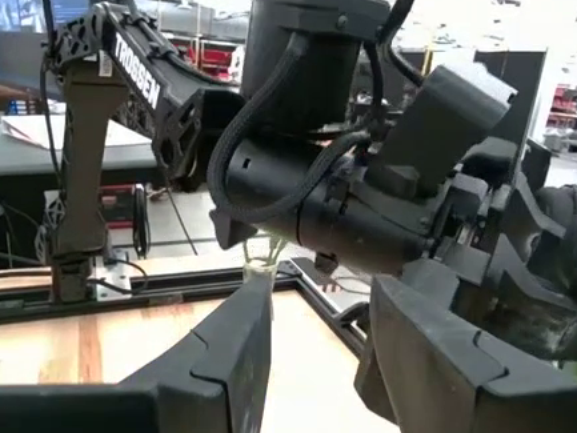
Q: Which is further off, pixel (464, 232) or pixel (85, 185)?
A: Pixel (85, 185), it's more distant.
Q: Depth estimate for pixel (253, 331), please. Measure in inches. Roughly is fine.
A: Close to 3 inches.
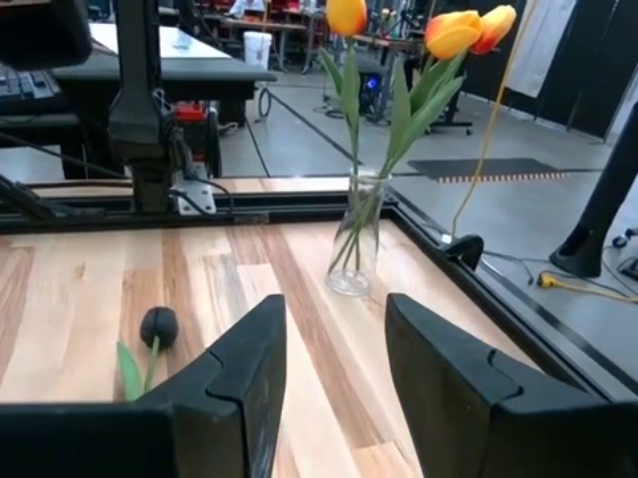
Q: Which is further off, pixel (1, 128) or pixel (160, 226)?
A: Pixel (1, 128), it's more distant.
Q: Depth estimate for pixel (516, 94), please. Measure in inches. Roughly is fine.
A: Close to 229 inches.
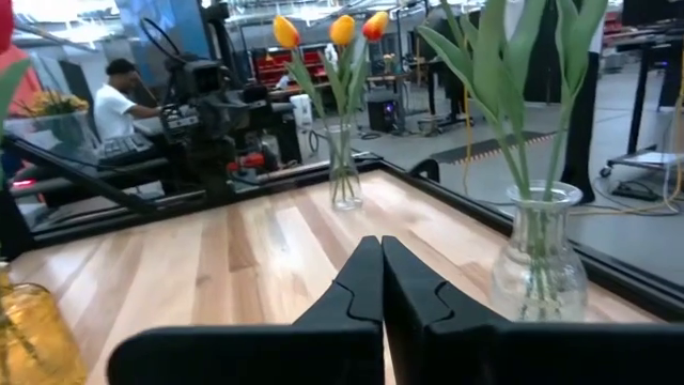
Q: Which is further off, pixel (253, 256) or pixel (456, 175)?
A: Pixel (456, 175), it's more distant.
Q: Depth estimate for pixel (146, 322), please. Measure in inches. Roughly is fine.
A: Close to 15 inches.
